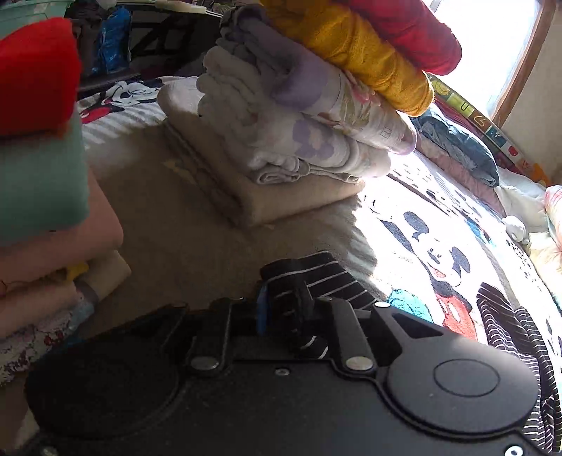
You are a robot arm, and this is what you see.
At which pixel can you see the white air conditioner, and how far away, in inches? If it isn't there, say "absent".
absent
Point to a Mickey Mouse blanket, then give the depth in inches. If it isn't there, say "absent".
[438, 245], 16.1 inches
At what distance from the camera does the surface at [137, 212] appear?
8.2 inches
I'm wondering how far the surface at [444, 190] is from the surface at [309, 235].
27.0 inches
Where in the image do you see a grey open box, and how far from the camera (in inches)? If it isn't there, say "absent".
absent
